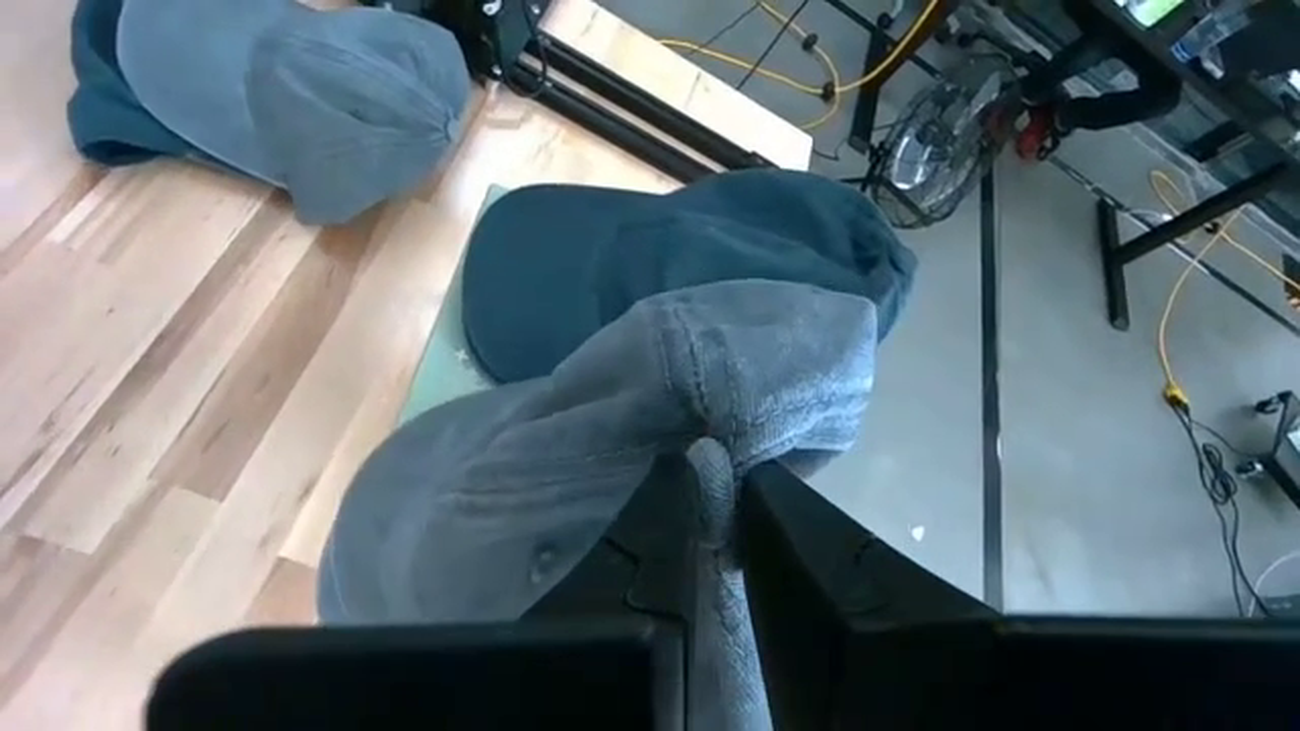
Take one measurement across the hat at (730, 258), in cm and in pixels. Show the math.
Physical span ≈ 22.6 cm
Edges: (464, 291), (897, 238)
Span in the image = √((897 - 464)² + (291 - 238)²) = 436 px
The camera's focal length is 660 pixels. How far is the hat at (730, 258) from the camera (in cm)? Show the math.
Depth = focal length · physical span / span in the image = 660 · 22.6 / 436 = 34.2 cm
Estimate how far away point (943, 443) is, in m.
2.003
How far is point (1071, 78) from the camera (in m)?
2.777
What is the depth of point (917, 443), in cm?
195.1
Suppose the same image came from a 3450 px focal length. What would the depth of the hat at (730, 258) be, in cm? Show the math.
Depth = focal length · physical span / span in the image = 3450 · 22.6 / 436 = 178.8 cm
